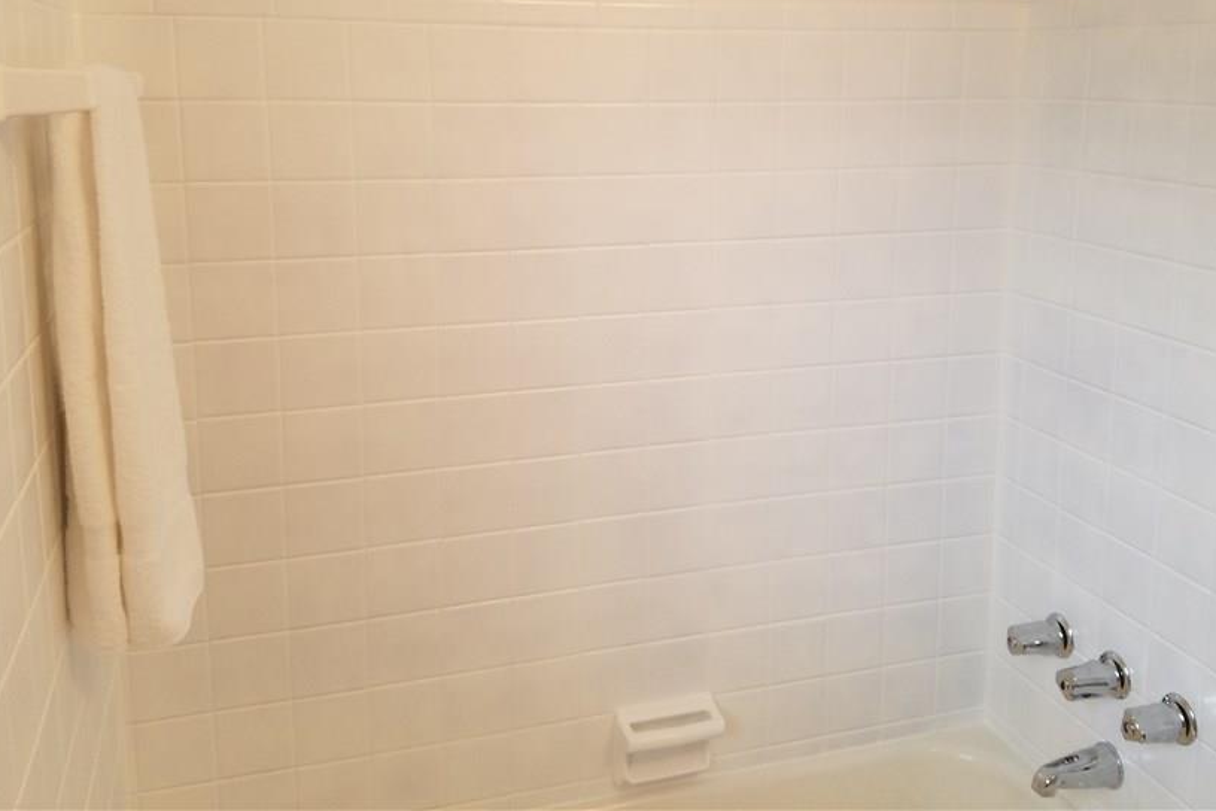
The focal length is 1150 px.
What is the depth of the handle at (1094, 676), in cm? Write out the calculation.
Opposite edges: (1056, 678), (1131, 675)
Physical size ≈ 11.8 cm
Size in pixels = √((1131 - 1056)² + (678 - 675)²) = 75 px
Depth = focal length × physical size / size in pixels = 1150 × 11.8 / 75 = 180.9 cm
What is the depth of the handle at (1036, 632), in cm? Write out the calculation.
Opposite edges: (1006, 636), (1074, 636)
Physical size ≈ 11.4 cm
Size in pixels = 1074 - 1006 = 68 px
Depth = focal length × physical size / size in pixels = 1150 × 11.4 / 68 = 192.8 cm
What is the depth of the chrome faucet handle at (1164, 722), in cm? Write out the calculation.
Opposite edges: (1121, 723), (1197, 723)
Physical size ≈ 11.2 cm
Size in pixels = 1197 - 1121 = 76 px
Depth = focal length × physical size / size in pixels = 1150 × 11.2 / 76 = 169.5 cm
